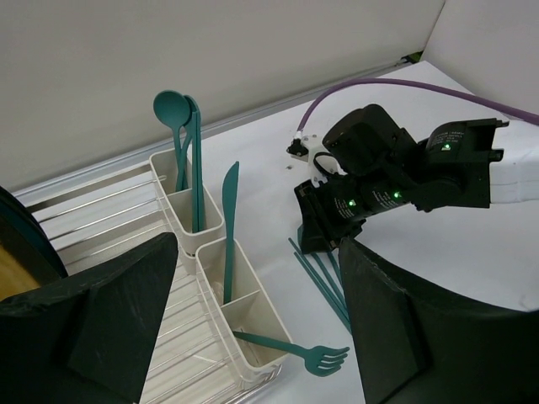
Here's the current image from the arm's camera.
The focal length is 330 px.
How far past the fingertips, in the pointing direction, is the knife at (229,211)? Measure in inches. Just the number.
4.6
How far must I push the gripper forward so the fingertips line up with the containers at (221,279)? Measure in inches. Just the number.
3.6
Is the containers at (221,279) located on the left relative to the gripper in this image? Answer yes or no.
yes
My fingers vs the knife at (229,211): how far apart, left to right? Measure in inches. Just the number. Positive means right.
-1.3
